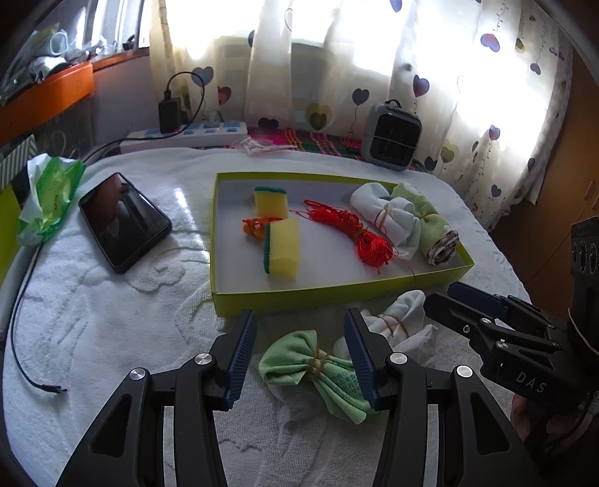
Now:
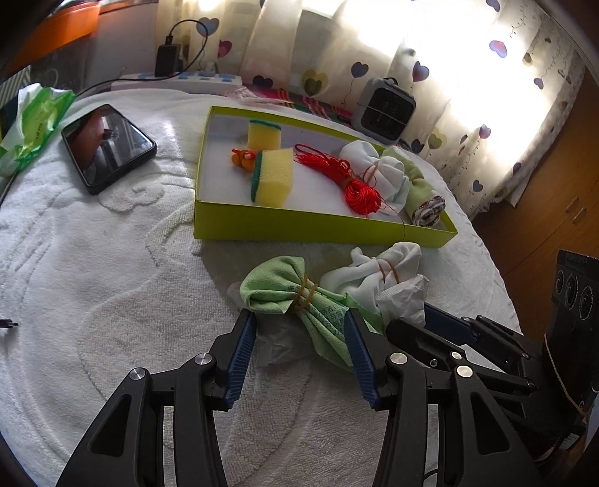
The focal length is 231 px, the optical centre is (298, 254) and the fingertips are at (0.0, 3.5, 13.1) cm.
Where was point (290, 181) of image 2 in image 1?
[299, 253]
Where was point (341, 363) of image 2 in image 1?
[350, 420]
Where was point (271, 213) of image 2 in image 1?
[283, 294]
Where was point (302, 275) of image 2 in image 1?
[314, 347]
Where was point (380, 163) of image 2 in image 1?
[389, 207]
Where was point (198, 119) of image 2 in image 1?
[207, 183]
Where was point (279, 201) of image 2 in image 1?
[291, 271]
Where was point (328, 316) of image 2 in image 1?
[338, 382]
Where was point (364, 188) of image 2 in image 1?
[375, 240]
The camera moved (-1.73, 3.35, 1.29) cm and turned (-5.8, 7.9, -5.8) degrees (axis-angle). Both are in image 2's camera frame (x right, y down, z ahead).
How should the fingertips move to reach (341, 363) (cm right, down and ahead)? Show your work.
In image 1: (350, 420)
Lens distortion: too large to triangulate
Depth by eye ≈ 11.9 cm
Right of the camera ≈ 2.4 cm
Down from the camera ≈ 6.1 cm
From the fingertips = (right, down, depth) − fingertips = (2.4, 6.1, 11.9) − (0.0, 3.5, 13.1) = (2.4, 2.6, -1.2) cm
Between the fingers? no
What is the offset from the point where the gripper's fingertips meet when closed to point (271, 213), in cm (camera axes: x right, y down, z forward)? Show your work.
In image 1: (283, 294)
Lens distortion: small
Corrected for the turn = (283, 294) rotated by (5.8, -7.9, 5.8) degrees = (248, 267)
Parallax in y = 267 − 213 = 54 px
Pixels from centre = 267 − 254 = 13 px
Depth = (focal length × move down − pixels from centre × move ahead) / parallax = (231 × 3.35 − 13 × 1.29) / 54 = (773.85 − 16.77) / 54 = 757.08 / 54 = 14.0 cm
Right of the camera = (x − centre x) × depth / focal length = (271 − 298) × 14.0 / 231 = -1.6 cm
Down from the camera = (y − centre y) × depth / focal length = (213 − 254) × 14.0 / 231 = -2.5 cm
From the fingertips = (right, down, depth) − fingertips = (-1.6, -2.5, 14.0) − (0.0, 3.5, 13.1) = (-1.6, -6.0, 0.9) cm
Between the fingers? no
